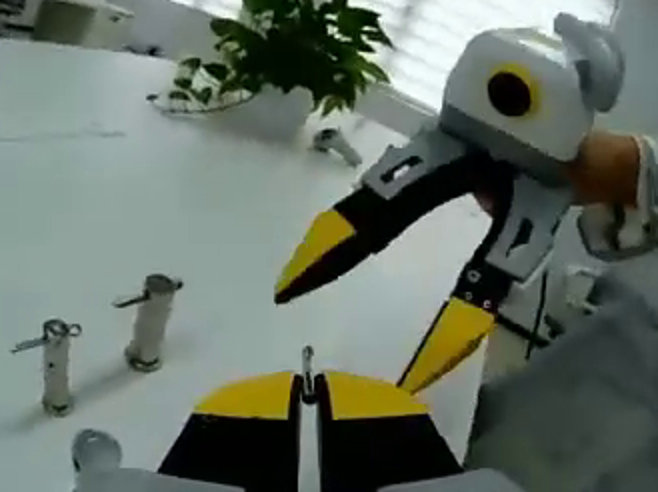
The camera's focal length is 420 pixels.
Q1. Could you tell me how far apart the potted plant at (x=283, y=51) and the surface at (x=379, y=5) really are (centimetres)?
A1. About 194.0 centimetres.

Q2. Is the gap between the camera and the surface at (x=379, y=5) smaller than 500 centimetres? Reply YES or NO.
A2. YES.

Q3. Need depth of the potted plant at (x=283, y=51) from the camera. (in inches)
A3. About 31.3 inches.

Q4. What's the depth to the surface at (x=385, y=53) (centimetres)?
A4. About 239.7 centimetres.

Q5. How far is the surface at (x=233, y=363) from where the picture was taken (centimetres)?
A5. About 29.2 centimetres.

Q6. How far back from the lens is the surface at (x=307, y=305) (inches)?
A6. About 15.7 inches.

